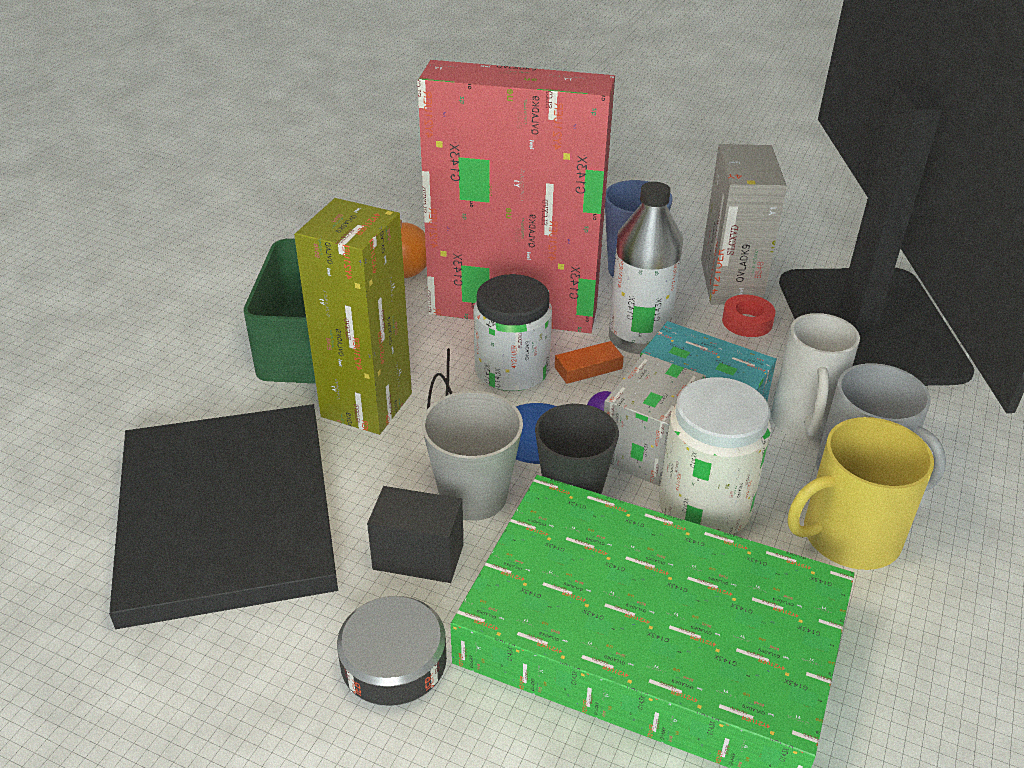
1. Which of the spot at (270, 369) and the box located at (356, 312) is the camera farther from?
The spot at (270, 369) is farther.
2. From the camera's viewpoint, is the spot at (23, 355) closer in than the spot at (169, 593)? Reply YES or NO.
NO
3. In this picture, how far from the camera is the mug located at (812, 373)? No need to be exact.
I'd estimate 98cm.
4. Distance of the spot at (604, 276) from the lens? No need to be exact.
Maybe 125cm.
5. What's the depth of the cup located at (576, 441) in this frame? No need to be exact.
Around 96cm.
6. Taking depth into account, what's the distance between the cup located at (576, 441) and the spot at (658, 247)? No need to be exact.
23cm
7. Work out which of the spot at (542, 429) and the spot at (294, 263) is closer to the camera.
The spot at (542, 429) is nearer.
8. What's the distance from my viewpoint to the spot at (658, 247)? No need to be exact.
That's 105cm.
